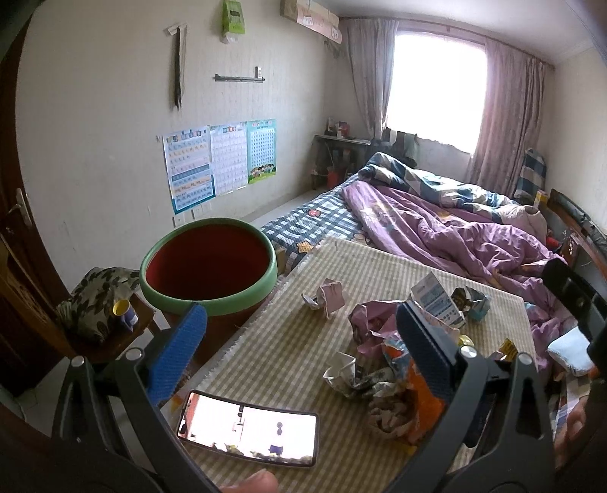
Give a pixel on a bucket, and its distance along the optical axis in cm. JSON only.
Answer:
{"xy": [208, 276], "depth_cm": 48.6}

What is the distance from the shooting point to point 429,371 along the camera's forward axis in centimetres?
6.9

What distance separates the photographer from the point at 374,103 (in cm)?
242.2

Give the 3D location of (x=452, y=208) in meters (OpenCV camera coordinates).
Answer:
(1.057, -0.207, 1.400)

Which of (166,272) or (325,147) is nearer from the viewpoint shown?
(166,272)

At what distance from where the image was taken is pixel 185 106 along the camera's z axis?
1.238 metres

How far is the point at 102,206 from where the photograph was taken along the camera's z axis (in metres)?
0.987

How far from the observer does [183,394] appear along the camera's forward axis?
21.3 cm

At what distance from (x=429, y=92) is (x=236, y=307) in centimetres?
300.3

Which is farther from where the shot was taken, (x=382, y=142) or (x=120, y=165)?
(x=382, y=142)

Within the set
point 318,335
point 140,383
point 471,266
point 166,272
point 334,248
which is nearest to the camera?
point 140,383

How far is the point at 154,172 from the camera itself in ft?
4.085

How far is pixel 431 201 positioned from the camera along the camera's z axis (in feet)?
4.856

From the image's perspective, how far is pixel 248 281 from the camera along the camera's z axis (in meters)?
0.477

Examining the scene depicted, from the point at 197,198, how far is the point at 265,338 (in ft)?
5.181

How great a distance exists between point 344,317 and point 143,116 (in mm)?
1490

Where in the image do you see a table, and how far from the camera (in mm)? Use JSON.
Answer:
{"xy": [372, 265], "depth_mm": 460}

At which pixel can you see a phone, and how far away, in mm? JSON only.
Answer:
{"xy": [249, 430], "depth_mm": 184}

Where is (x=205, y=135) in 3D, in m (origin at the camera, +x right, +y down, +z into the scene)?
(-0.707, -0.741, 1.477)

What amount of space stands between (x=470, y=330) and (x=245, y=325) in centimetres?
38.0
